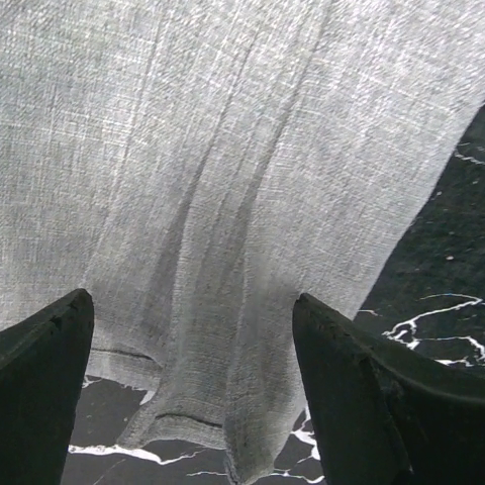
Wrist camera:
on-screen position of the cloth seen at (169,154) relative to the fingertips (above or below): above
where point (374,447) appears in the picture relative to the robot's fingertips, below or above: below
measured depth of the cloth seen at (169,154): 14 cm
